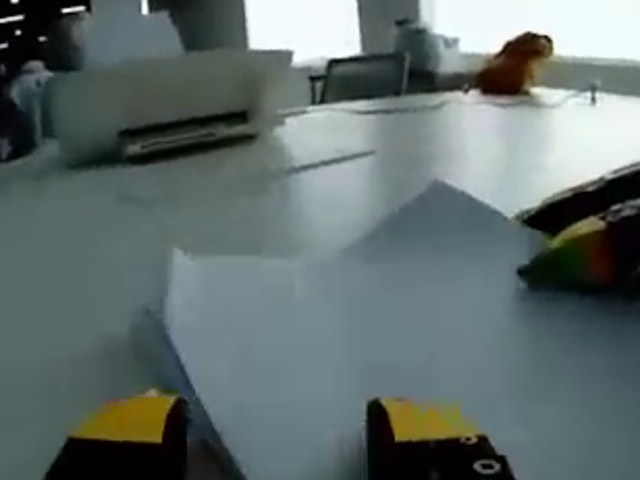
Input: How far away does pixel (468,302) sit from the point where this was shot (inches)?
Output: 7.6in from the camera.
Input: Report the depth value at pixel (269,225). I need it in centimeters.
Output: Roughly 30.9cm from the viewpoint.
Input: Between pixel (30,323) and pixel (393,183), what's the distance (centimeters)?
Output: They're about 31.2cm apart.
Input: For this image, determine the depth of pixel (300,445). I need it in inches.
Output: It's about 4.7in away.
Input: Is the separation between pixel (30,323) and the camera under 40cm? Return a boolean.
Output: True
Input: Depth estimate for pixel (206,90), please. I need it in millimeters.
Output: About 695mm.
